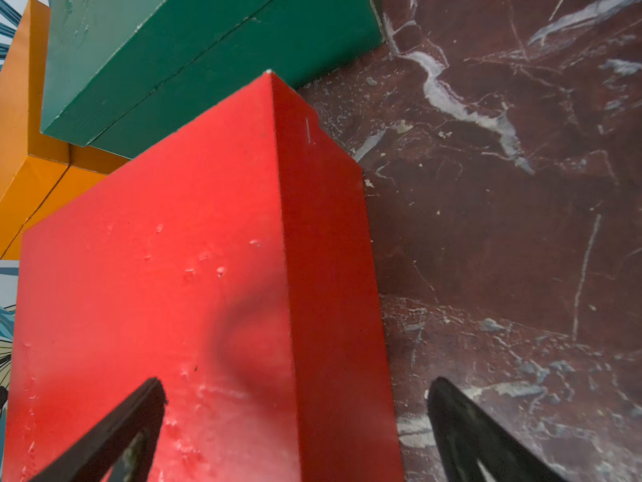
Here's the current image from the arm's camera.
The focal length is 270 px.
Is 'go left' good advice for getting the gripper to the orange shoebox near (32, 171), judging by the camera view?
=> yes
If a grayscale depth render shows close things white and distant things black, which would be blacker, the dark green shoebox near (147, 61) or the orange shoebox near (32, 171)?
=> the orange shoebox
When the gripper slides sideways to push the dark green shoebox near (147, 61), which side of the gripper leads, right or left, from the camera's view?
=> left
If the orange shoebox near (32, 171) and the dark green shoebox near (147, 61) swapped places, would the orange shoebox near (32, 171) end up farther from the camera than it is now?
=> no
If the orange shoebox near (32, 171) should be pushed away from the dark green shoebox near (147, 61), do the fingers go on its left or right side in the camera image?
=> right
